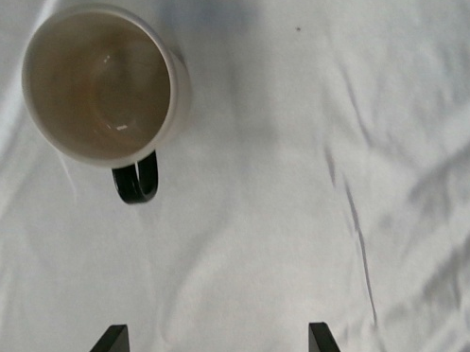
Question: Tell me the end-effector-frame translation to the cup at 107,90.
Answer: left 98 mm; up 133 mm; forward 149 mm

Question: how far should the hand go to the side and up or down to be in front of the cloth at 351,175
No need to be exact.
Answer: right 104 mm; up 63 mm

